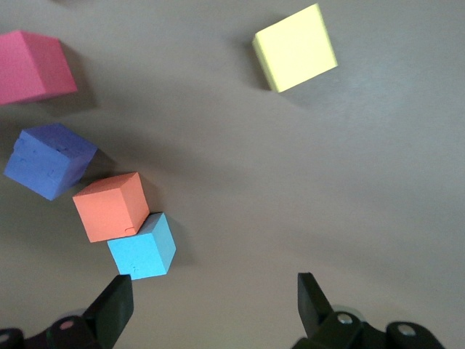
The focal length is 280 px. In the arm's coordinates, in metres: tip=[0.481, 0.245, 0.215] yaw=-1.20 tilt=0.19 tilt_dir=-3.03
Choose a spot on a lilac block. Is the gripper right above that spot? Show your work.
Lilac block: pixel (51, 158)
Spot straight below the gripper: (232, 171)
Offset right in the picture ≈ -0.197 m
Offset up in the picture ≈ 0.034 m
Picture right, in the arm's axes = (cos(yaw), sin(yaw)) = (cos(-1.20), sin(-1.20)) = (0.362, -0.932)
Picture up, in the arm's axes = (-sin(yaw), cos(yaw)) = (0.932, 0.362)
Move = offset right × picture right + offset up × picture up = -0.197 × (0.362, -0.932) + 0.034 × (0.932, 0.362) = (-0.040, 0.196) m
New position = tip + move = (0.481, 0.245) + (-0.040, 0.196) = (0.441, 0.441) m
Length of the move = √((-0.040)² + 0.196²) = 0.200 m
Lined up (within 0.02 m)? 0.200 ≥ 0.02, so no
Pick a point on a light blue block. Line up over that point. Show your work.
Light blue block: pixel (144, 254)
Spot straight below the gripper: (232, 171)
Offset right in the picture ≈ -0.107 m
Offset up in the picture ≈ -0.089 m
Picture right, in the arm's axes = (cos(yaw), sin(yaw)) = (cos(-1.20), sin(-1.20)) = (0.362, -0.932)
Picture up, in the arm's axes = (-sin(yaw), cos(yaw)) = (0.932, 0.362)
Move = offset right × picture right + offset up × picture up = -0.107 × (0.362, -0.932) + (-0.089) × (0.932, 0.362) = (-0.122, 0.068) m
New position = tip + move = (0.481, 0.245) + (-0.122, 0.068) = (0.359, 0.313) m
Length of the move = √((-0.122)² + 0.068²) = 0.140 m
Lined up to begin with (within 0.02 m)? 0.140 ≥ 0.02, so no
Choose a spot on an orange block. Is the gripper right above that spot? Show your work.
Orange block: pixel (112, 206)
Spot straight below the gripper: (232, 171)
Offset right in the picture ≈ -0.137 m
Offset up in the picture ≈ -0.025 m
Picture right, in the arm's axes = (cos(yaw), sin(yaw)) = (cos(-1.20), sin(-1.20)) = (0.362, -0.932)
Picture up, in the arm's axes = (-sin(yaw), cos(yaw)) = (0.932, 0.362)
Move = offset right × picture right + offset up × picture up = -0.137 × (0.362, -0.932) + (-0.025) × (0.932, 0.362) = (-0.073, 0.119) m
New position = tip + move = (0.481, 0.245) + (-0.073, 0.119) = (0.408, 0.364) m
Length of the move = √((-0.073)² + 0.119²) = 0.140 m
Lined up (within 0.02 m)? 0.140 ≥ 0.02, so no
